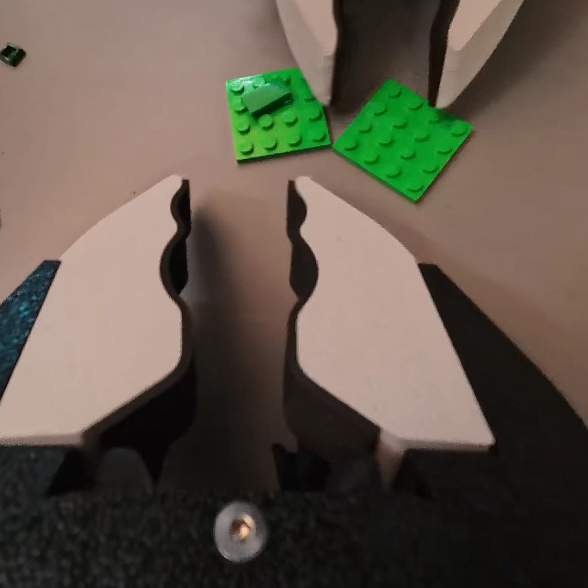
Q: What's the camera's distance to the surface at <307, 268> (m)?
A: 0.099 m
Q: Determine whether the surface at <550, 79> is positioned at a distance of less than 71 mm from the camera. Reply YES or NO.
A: NO
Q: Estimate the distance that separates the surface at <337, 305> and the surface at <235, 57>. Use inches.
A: 4.6 in
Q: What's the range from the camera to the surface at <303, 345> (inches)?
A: 3.1 in
